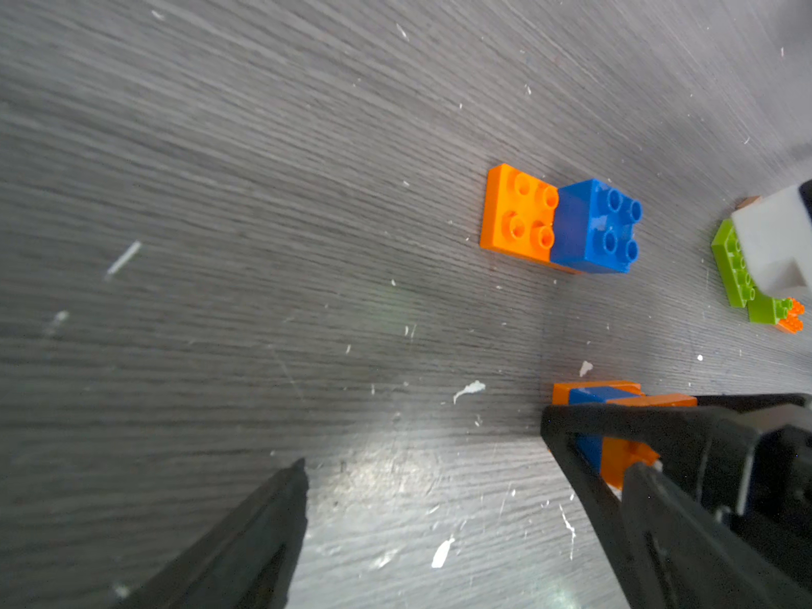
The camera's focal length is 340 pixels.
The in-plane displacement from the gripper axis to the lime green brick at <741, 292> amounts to 235 millimeters to the right and 36 millimeters down.
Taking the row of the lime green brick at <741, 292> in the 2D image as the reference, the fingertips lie below it.
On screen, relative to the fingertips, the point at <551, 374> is higher.
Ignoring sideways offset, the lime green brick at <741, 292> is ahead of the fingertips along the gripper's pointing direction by 190 millimeters.
